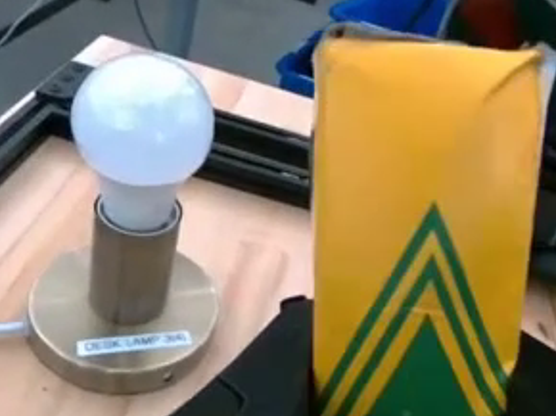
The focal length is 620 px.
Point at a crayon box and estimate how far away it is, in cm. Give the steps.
Position in the image: (426, 204)
Opposite edges: (314, 300), (521, 310)
Apparent size = √((521 − 314)² + (310 − 300)²) = 207 px
Actual size ≈ 2.6 cm
Distance = focal length × actual size ÷ apparent size = 620 × 2.6 ÷ 207 = 7.8 cm
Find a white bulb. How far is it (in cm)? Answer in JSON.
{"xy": [142, 223], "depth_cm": 28.0}
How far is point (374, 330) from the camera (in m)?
0.076
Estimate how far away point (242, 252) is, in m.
0.411
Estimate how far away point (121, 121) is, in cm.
24.7
